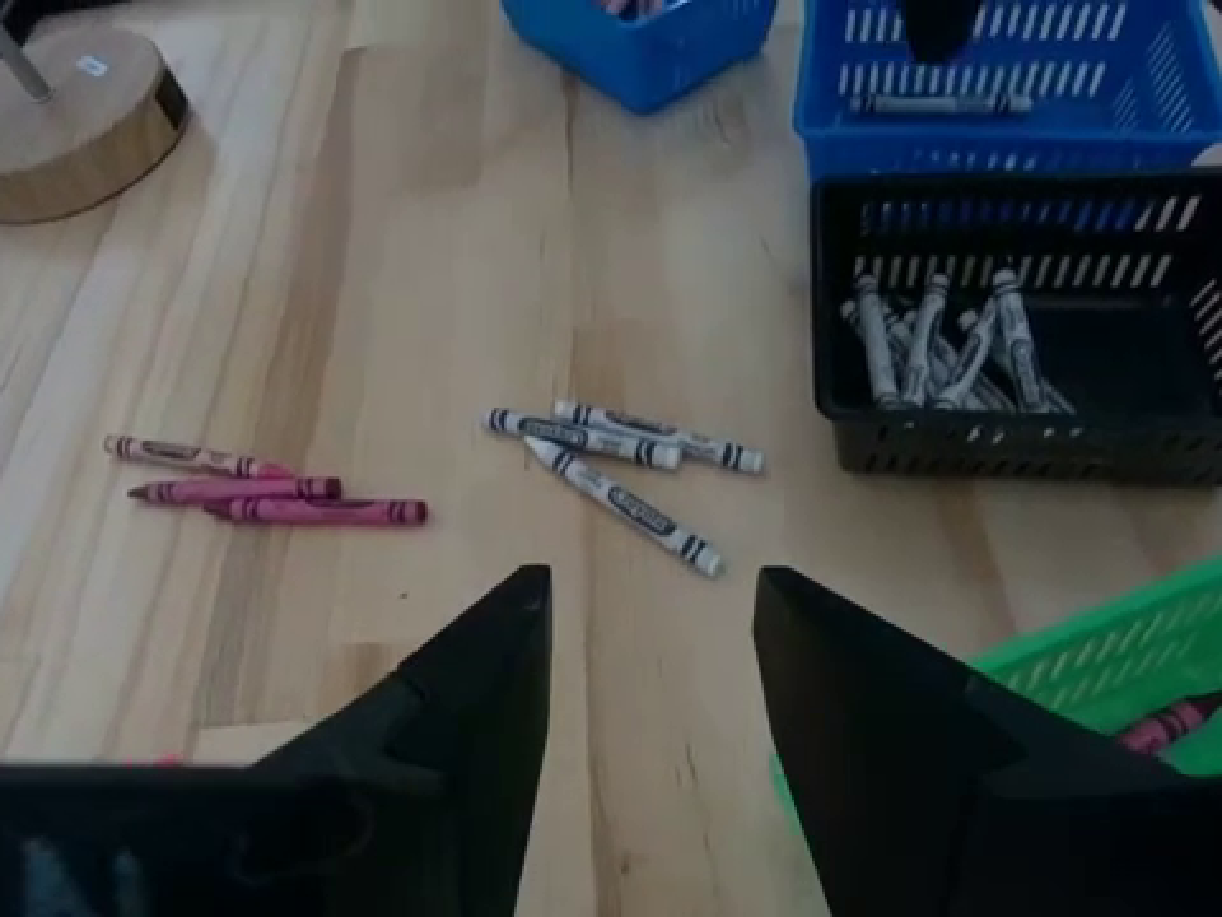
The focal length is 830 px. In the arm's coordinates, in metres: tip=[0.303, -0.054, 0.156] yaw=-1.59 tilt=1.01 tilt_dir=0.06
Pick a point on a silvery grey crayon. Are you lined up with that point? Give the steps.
Silvery grey crayon: pixel (691, 548)
Going straight down, the gripper lands at: (695, 871)
Offset right in the image ~ 0.006 m
Offset up in the image ~ 0.099 m
Image right, in the arm's axes = (cos(yaw), sin(yaw)) = (cos(-1.59), sin(-1.59)) = (-0.019, -1.000)
Image up, in the arm's axes = (-sin(yaw), cos(yaw)) = (1.000, -0.019)
Move = offset right * image right + offset up * image up = 0.006 * (-0.019, -1.000) + 0.099 * (1.000, -0.019) = (0.099, -0.008) m
Goal = tip + move = (0.303, -0.054) + (0.099, -0.008) = (0.402, -0.062) m
Length of the move = sqrt(0.099**2 + (-0.008)**2) = 0.099 m
Lined up (within 0.02 m)? 0.099 >= 0.02, so no
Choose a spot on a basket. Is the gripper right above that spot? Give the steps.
Basket: pixel (1205, 357)
Going straight down, the gripper lands at: (695, 871)
Offset right in the image ~ 0.195 m
Offset up in the image ~ 0.159 m
Image right, in the arm's axes = (cos(yaw), sin(yaw)) = (cos(-1.59), sin(-1.59)) = (-0.019, -1.000)
Image up, in the arm's axes = (-sin(yaw), cos(yaw)) = (1.000, -0.019)
Move = offset right * image right + offset up * image up = 0.195 * (-0.019, -1.000) + 0.159 * (1.000, -0.019) = (0.155, -0.198) m
Goal = tip + move = (0.303, -0.054) + (0.155, -0.198) = (0.458, -0.252) m
Length of the move = sqrt(0.155**2 + (-0.198)**2) = 0.251 m
Lined up (within 0.02 m)? 0.251 >= 0.02, so no
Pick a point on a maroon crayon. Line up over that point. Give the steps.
Maroon crayon: pixel (1159, 729)
Going straight down, the gripper lands at: (695, 871)
Offset right in the image ~ 0.132 m
Offset up in the image ~ 0.031 m
Image right, in the arm's axes = (cos(yaw), sin(yaw)) = (cos(-1.59), sin(-1.59)) = (-0.019, -1.000)
Image up, in the arm's axes = (-sin(yaw), cos(yaw)) = (1.000, -0.019)
Move = offset right * image right + offset up * image up = 0.132 * (-0.019, -1.000) + 0.031 * (1.000, -0.019) = (0.028, -0.133) m
Goal = tip + move = (0.303, -0.054) + (0.028, -0.133) = (0.331, -0.187) m
Length of the move = sqrt(0.028**2 + (-0.133)**2) = 0.136 m
Lined up to begin with (within 0.02 m)? 0.136 >= 0.02, so no
